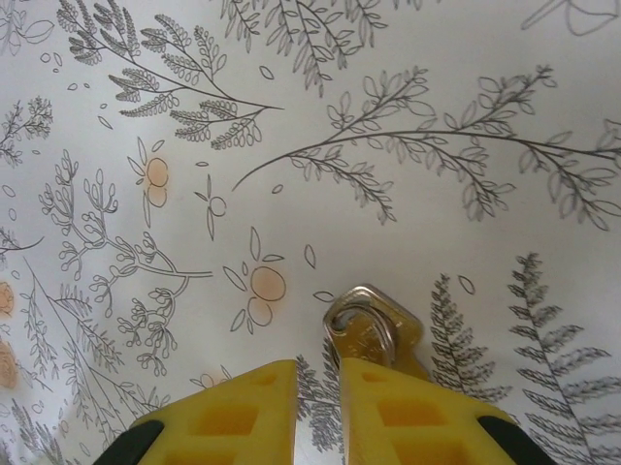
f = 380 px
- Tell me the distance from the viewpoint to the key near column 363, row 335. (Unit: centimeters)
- roughly 10.3 centimeters
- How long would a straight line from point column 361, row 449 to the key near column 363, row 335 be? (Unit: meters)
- roughly 0.043 meters
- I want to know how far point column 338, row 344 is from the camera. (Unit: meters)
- roughly 0.108 meters
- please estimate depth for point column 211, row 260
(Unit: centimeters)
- roughly 12.8 centimeters
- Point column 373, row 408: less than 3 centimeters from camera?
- nope
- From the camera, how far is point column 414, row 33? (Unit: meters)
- roughly 0.090 meters
